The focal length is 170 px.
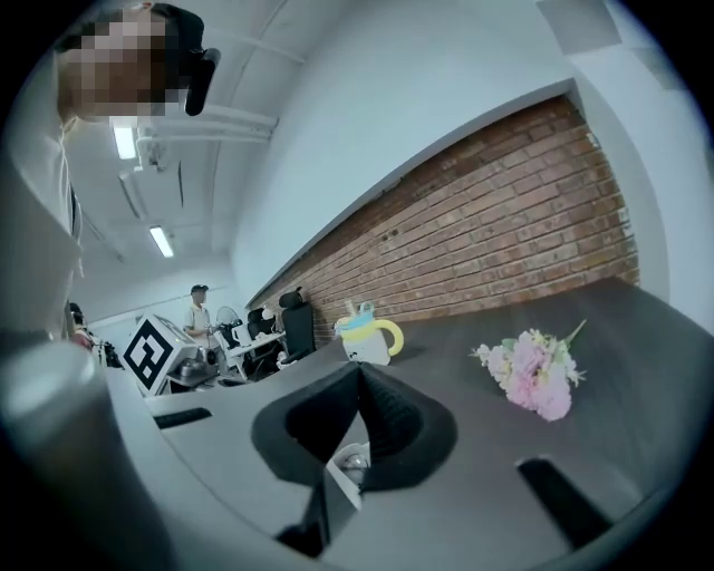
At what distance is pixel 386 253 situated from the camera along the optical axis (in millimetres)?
929

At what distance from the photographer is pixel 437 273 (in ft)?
2.495

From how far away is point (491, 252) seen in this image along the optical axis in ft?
1.910

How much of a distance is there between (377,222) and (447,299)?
55.5cm

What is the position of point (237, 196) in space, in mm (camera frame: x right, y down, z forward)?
(-2064, -1466, 2316)

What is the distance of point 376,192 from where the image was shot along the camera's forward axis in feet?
2.646

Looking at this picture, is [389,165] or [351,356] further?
[389,165]

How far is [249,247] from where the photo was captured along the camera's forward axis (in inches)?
91.36

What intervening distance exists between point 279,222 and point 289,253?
13.04 inches

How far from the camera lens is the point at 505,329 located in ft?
1.163

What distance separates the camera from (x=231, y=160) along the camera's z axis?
1588 mm

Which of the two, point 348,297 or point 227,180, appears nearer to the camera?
point 348,297

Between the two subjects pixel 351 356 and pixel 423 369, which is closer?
pixel 423 369

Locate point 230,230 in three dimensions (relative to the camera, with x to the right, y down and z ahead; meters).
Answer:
(-2.877, -1.185, 3.160)

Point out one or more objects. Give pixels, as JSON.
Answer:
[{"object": "person", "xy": [200, 310]}, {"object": "case", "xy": [348, 458]}]

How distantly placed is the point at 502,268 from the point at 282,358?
1772 mm

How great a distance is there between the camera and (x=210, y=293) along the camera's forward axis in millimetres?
3518

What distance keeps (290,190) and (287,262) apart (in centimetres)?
65.6
